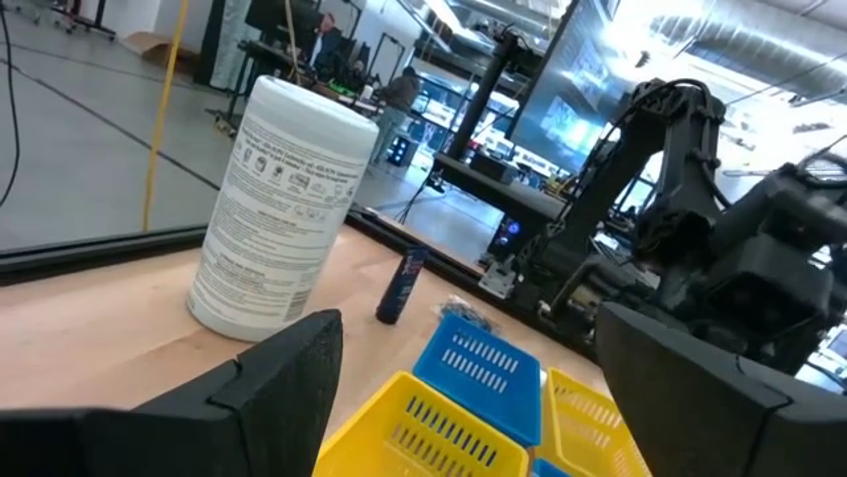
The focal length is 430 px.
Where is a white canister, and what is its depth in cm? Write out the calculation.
Pixel: (279, 204)
Endpoints: (217, 195), (335, 236)
Size in pixels = sqrt((335 - 217)^2 + (236 - 195)^2) = 125 px
True size: about 10.0 cm
Depth = focal length * true size / size in pixels = 430 * 10.0 / 125 = 34.4 cm
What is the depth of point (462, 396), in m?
0.443
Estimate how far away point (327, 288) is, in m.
0.531
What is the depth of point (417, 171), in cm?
505.7
